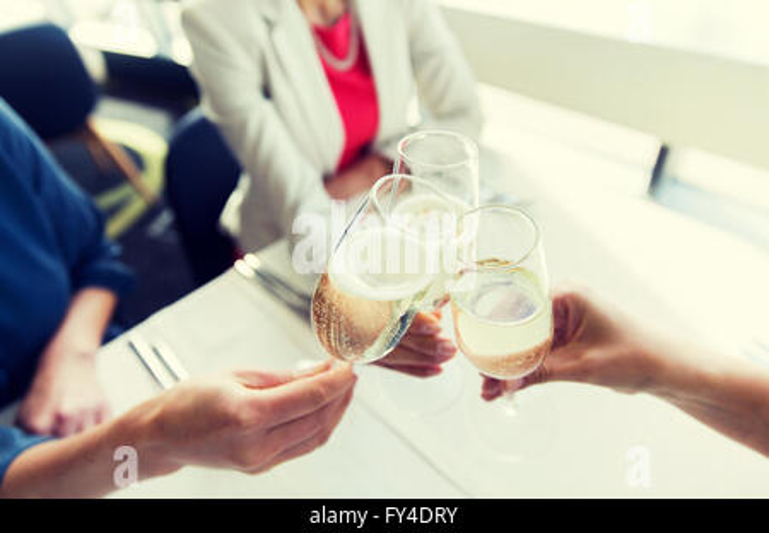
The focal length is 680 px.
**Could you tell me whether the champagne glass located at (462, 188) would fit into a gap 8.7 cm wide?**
Yes

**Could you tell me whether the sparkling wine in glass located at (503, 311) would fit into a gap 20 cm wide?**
Yes

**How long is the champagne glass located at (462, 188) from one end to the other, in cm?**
It's 23.4 cm long.

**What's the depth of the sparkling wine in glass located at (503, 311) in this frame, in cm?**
Maybe 48.9 cm.

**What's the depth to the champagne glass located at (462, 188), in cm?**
I'd say 54.8 cm.

